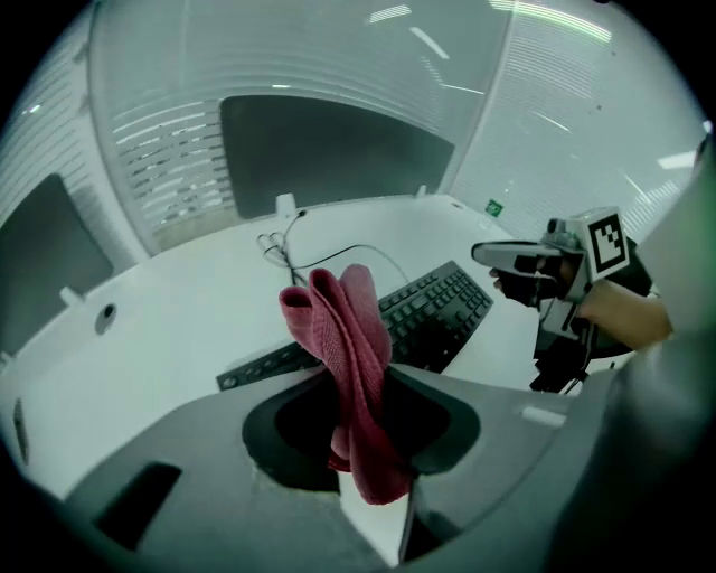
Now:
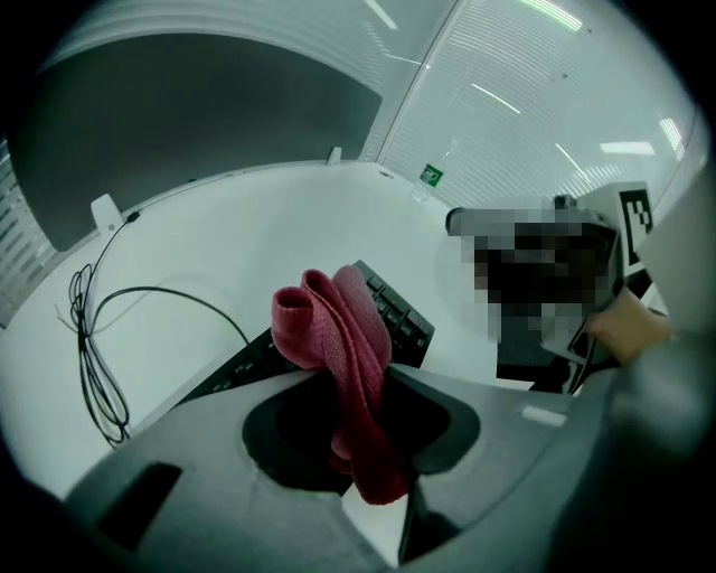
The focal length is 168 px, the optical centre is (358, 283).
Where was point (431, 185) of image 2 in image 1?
[493, 216]
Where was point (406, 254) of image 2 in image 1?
[475, 263]
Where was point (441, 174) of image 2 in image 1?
[501, 207]
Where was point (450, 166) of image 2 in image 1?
[511, 198]
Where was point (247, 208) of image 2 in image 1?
[381, 224]
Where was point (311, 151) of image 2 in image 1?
[407, 188]
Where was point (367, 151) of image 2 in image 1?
[443, 187]
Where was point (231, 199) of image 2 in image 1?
[368, 217]
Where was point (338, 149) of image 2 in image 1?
[424, 186]
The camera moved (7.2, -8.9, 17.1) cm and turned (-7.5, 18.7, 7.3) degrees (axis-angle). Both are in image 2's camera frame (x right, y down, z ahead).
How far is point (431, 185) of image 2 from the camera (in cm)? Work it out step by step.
Same point in image 1: (493, 216)
Lens distortion: too large to triangulate
Estimated depth ~ 48.5 cm
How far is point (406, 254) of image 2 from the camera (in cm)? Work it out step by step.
Same point in image 1: (475, 263)
Lens distortion: too large to triangulate
Estimated depth ~ 28.5 cm
